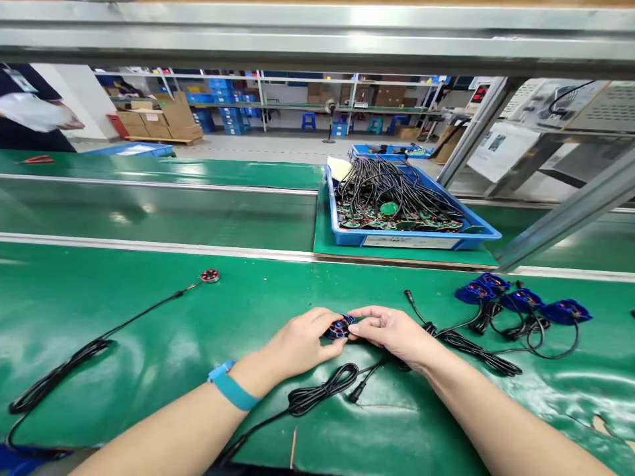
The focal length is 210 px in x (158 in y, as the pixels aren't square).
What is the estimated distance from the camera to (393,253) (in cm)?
50.9

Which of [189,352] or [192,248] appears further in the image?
[192,248]

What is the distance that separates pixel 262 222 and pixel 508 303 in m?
0.665

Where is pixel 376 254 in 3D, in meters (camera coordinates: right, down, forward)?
(0.142, 0.054, 0.507)

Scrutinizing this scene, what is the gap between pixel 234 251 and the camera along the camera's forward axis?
0.542m

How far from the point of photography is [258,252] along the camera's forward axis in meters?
0.541

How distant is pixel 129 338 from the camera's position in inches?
13.88

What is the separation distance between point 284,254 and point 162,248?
0.330 metres

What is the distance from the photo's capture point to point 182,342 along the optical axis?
0.347 m

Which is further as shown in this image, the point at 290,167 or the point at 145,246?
the point at 290,167

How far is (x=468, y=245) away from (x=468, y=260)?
4.8 cm

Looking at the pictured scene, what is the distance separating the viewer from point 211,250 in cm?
54.0

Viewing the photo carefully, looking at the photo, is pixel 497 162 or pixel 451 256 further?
pixel 497 162

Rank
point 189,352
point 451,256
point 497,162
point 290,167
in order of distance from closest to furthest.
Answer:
point 189,352
point 451,256
point 497,162
point 290,167

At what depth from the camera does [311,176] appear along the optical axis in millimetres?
1067

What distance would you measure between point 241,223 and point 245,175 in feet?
1.803

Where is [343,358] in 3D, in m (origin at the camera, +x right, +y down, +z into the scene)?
(0.042, 0.258, 0.336)

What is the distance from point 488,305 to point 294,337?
40.4cm

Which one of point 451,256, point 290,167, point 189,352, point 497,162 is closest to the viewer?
point 189,352

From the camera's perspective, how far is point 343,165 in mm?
824

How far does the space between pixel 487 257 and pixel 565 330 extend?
0.699 feet

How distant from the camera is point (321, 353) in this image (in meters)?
0.300

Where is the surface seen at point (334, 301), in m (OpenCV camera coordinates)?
(0.034, 0.173, 0.426)
